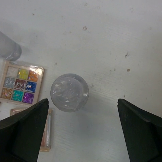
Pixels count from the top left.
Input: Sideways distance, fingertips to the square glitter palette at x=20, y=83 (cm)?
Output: left: 10.6
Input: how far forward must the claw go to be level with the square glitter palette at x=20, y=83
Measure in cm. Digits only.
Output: 6.8
